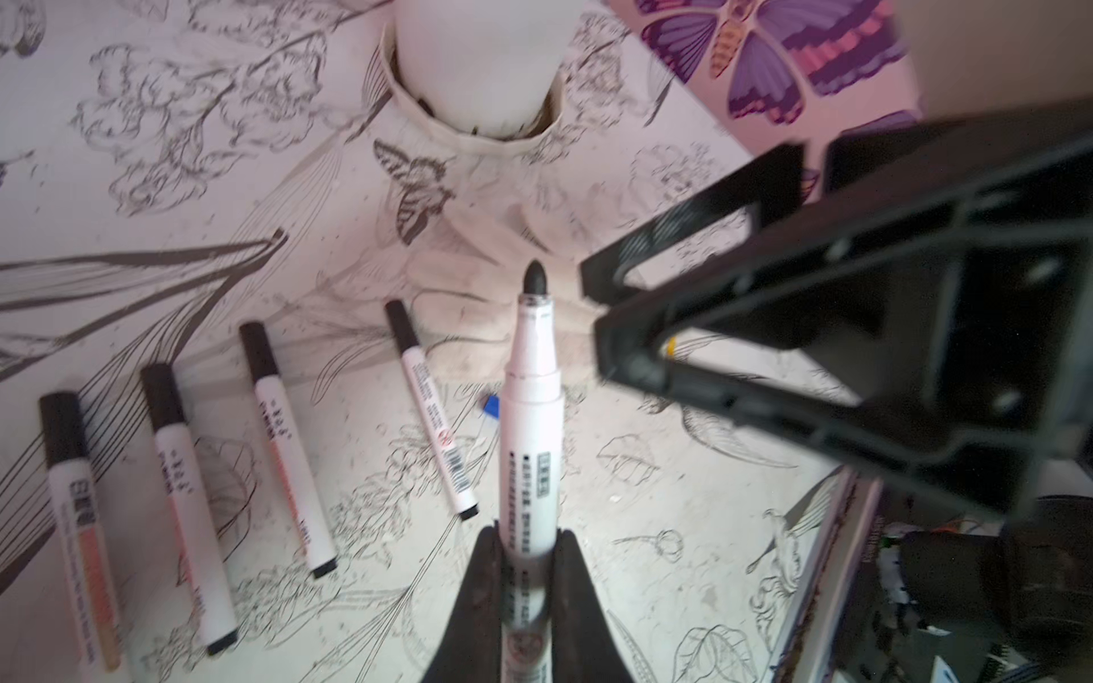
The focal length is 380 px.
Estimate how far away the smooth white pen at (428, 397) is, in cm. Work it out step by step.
Real size ≈ 13.8 cm
Edges: (394, 300), (470, 518)
Apparent size = sqrt((470 - 394)^2 + (518 - 300)^2) = 231 px
Depth = focal length * real size / apparent size = 380 * 13.8 / 231 = 22.7 cm
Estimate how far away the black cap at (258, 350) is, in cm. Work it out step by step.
Real size ≈ 3.3 cm
Edges: (250, 322), (265, 376)
Apparent size = sqrt((265 - 250)^2 + (376 - 322)^2) = 56 px
Depth = focal length * real size / apparent size = 380 * 3.3 / 56 = 22.4 cm
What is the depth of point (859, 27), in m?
0.364
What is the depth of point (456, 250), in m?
0.292
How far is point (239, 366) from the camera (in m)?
0.226
